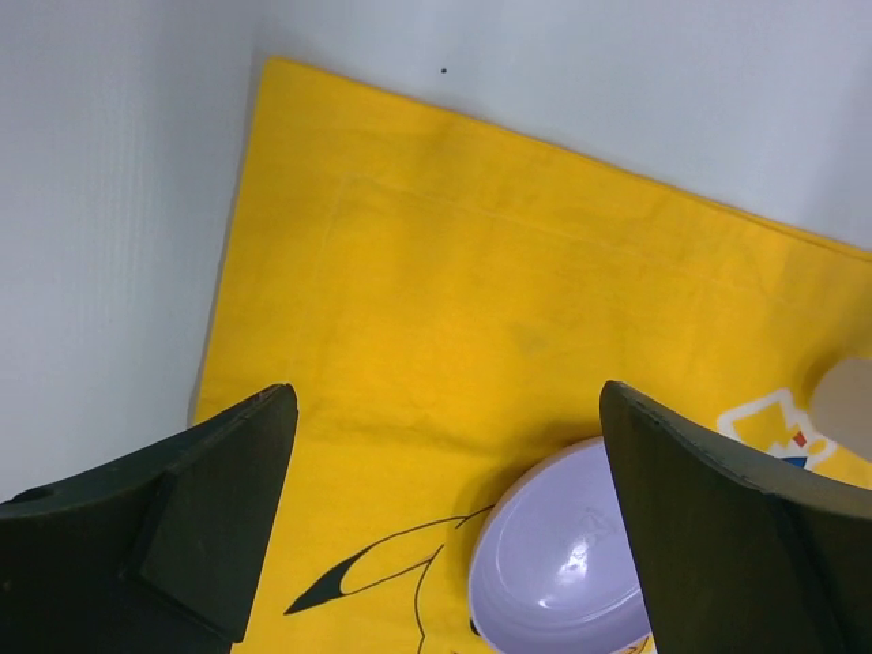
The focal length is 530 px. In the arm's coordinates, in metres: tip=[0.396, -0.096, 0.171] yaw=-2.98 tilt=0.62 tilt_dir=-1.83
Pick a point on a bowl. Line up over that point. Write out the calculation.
Bowl: pixel (555, 589)
Spot straight below the gripper: (371, 283)
Error right in the image: about 0.126 m
Error up in the image: about -0.245 m
Image right, in the arm's axes = (cos(yaw), sin(yaw)) = (cos(-2.98), sin(-2.98)) = (-0.987, -0.161)
Image up, in the arm's axes = (-sin(yaw), cos(yaw)) = (0.161, -0.987)
Move = error right * image right + error up * image up = 0.126 * (-0.987, -0.161) + (-0.245) * (0.161, -0.987) = (-0.164, 0.222) m
Goal = tip + move = (0.396, -0.096) + (-0.164, 0.222) = (0.232, 0.126) m
Length of the move = sqrt((-0.164)^2 + 0.222^2) = 0.276 m
Lined up before the move (within 0.02 m)? 0.276 >= 0.02, so no
